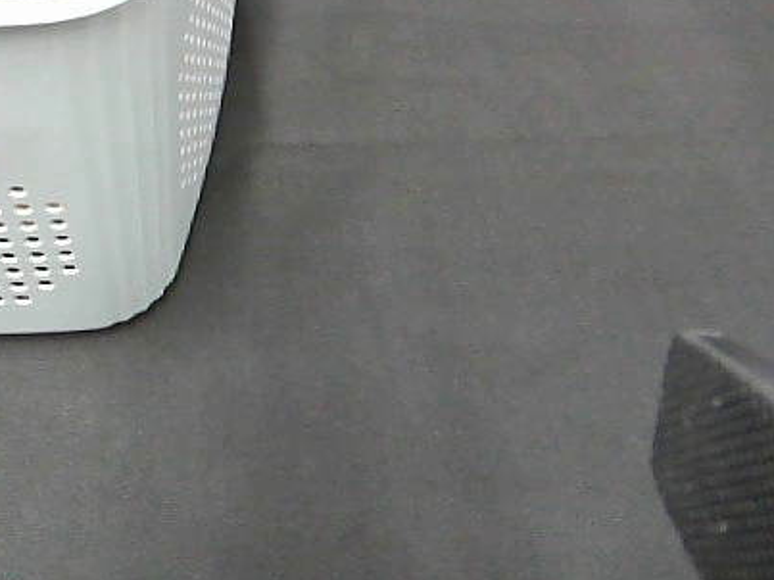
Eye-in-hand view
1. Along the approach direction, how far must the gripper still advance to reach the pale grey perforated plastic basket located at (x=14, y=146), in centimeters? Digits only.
17.6
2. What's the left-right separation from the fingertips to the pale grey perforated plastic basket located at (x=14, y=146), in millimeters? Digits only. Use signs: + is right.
-80
